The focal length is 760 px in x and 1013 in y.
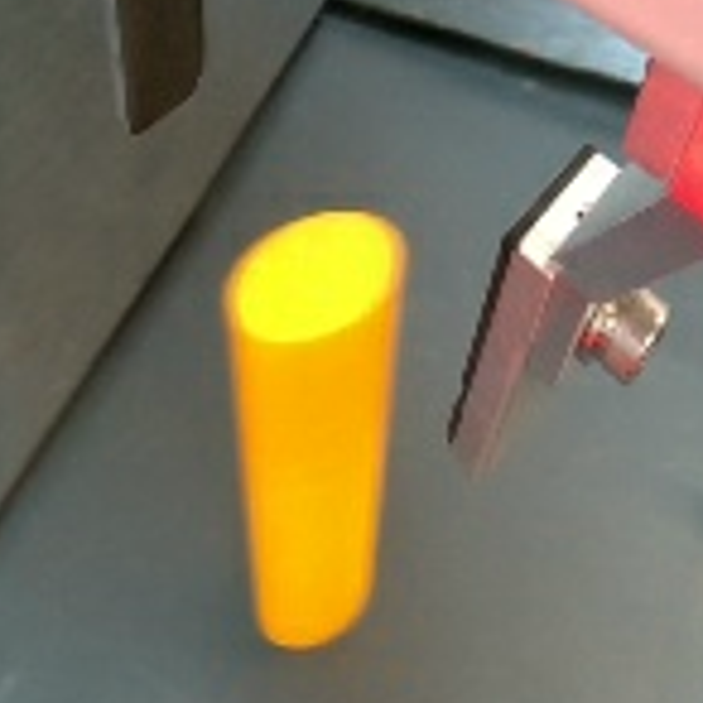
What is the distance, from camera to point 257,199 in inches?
12.10

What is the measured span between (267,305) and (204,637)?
0.339 feet

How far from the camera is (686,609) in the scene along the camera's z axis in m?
0.226

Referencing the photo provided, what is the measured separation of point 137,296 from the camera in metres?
0.270

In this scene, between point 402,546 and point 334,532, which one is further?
point 402,546

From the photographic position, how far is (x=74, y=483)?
237 mm

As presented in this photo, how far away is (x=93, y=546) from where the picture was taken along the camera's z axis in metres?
0.226

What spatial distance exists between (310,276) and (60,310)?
13.4 centimetres

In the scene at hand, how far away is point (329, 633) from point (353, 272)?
0.095 metres

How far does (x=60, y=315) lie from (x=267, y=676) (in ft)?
0.373

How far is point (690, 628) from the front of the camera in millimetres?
223

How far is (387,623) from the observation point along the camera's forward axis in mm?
219

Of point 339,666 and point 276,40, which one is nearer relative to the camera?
point 339,666

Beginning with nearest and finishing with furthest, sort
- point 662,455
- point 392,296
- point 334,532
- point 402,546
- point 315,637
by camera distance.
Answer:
point 392,296, point 334,532, point 315,637, point 402,546, point 662,455

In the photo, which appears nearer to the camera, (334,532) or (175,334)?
(334,532)

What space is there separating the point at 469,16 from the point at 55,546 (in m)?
0.250

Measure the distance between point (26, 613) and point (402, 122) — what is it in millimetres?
215

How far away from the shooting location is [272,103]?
1.113ft

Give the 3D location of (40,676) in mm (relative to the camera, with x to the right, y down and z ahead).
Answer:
(-89, 70, 205)

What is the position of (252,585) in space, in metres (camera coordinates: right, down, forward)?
(-0.030, 0.052, 0.222)

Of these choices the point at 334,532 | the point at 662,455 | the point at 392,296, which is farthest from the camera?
the point at 662,455

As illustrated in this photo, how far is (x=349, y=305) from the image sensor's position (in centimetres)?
14.2

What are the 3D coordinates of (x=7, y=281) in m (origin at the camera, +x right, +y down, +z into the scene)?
(-0.111, -0.017, 0.233)
